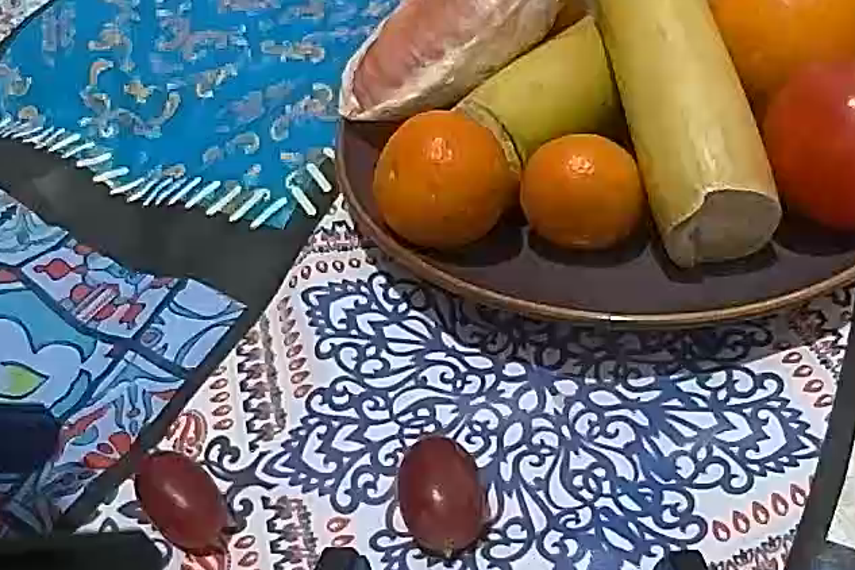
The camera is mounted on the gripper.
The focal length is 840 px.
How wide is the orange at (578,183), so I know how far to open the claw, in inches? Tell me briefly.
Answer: For the orange at (578,183), the width is 1.3 inches.
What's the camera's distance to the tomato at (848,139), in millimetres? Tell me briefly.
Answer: From where the picture was taken, the tomato at (848,139) is about 196 millimetres away.
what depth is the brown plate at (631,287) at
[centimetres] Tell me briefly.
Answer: In camera coordinates, the brown plate at (631,287) has a depth of 22.1 centimetres.
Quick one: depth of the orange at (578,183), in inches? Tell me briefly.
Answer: The z-distance from the camera to the orange at (578,183) is 8.6 inches.
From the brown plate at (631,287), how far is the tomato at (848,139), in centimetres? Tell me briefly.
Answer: The Euclidean distance from the brown plate at (631,287) to the tomato at (848,139) measures 7.1 centimetres.
